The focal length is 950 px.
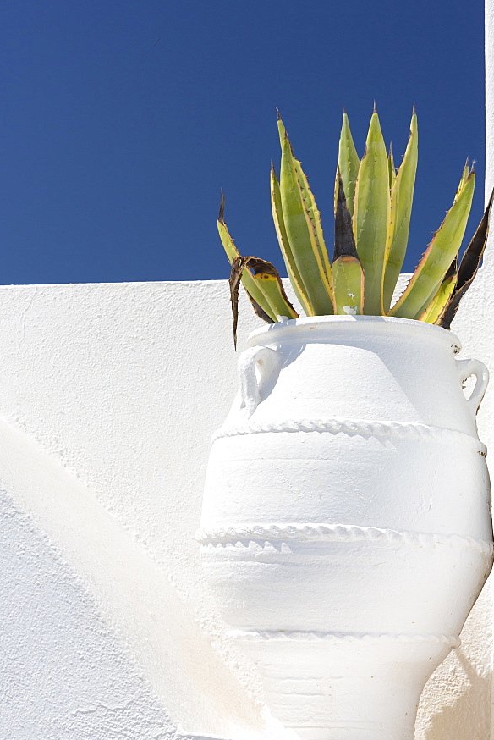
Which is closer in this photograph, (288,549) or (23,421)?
(288,549)

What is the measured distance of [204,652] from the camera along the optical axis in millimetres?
1952

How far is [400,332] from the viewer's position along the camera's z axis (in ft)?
5.30

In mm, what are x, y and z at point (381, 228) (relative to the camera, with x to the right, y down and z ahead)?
(236, -249, 1674)

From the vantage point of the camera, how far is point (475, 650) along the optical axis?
6.25 ft

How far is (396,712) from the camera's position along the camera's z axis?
5.11ft

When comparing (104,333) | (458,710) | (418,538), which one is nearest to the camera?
(418,538)

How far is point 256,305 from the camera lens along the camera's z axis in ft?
6.17

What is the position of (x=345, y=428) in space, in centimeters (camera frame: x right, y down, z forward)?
(16, 9, 151)

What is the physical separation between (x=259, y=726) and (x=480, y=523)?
2.05 ft

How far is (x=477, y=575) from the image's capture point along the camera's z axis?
157cm

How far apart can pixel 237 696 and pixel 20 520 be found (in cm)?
60

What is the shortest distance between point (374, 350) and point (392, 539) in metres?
0.33

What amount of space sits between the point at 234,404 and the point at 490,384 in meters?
0.69

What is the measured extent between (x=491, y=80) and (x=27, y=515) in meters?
1.36

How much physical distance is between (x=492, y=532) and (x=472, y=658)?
0.40 m

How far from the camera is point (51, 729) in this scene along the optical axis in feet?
5.00

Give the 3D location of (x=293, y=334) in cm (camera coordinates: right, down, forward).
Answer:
(8, -6, 166)

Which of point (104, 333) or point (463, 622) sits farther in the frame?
point (104, 333)

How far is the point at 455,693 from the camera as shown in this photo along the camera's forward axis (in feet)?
6.24

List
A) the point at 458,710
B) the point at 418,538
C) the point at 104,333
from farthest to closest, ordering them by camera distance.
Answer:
the point at 104,333 > the point at 458,710 > the point at 418,538

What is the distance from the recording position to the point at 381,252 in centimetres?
169

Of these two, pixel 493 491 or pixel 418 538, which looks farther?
pixel 493 491
